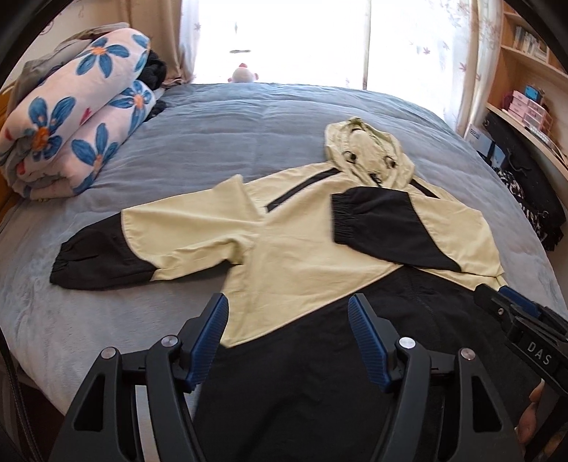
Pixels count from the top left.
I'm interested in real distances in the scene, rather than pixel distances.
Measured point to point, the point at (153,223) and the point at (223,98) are 74.5cm apart.
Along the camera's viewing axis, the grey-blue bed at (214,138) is 58.5cm out.
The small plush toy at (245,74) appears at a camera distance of 108.7cm.
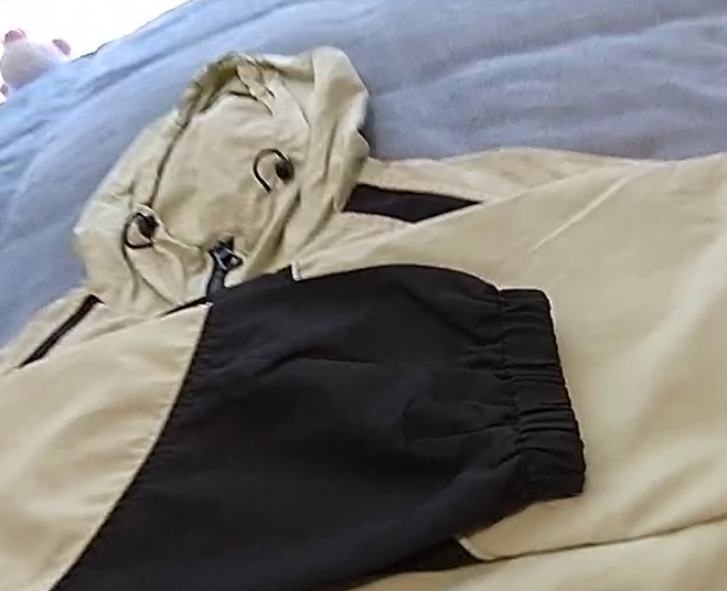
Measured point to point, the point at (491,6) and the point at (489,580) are 55.7cm apart.
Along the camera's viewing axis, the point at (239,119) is 53.1cm out.
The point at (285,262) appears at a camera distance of 40.6cm.
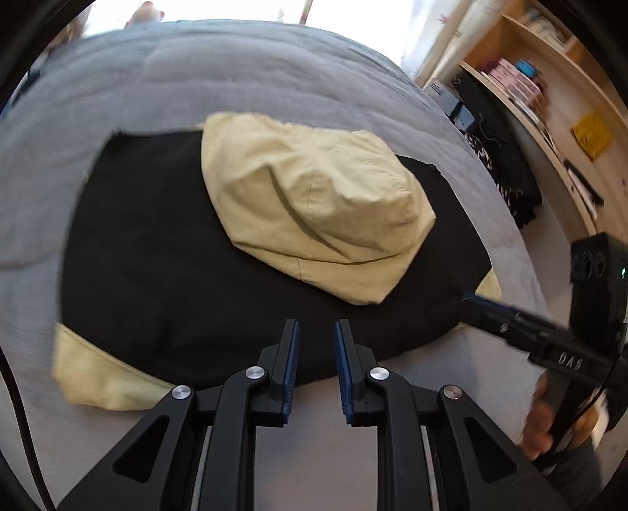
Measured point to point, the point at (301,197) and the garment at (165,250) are 12.2cm apart.
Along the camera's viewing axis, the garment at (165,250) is 17.2cm out.
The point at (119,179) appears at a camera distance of 17.5cm.
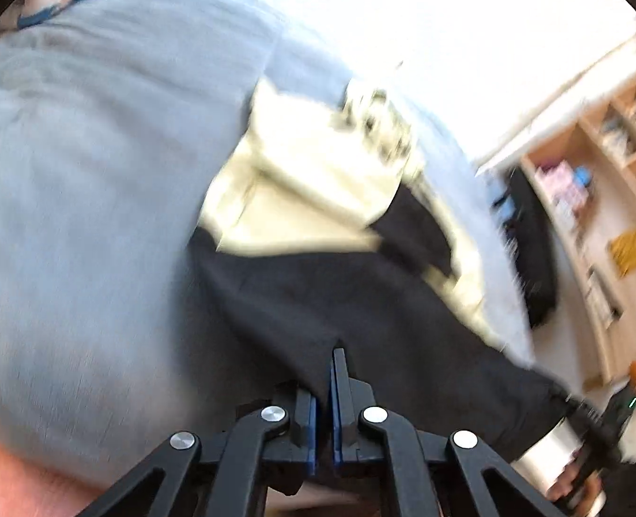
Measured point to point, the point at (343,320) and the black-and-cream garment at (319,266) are 5.9cm apart.
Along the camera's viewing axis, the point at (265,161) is 29.8cm out.
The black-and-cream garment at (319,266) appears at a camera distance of 28.9cm.
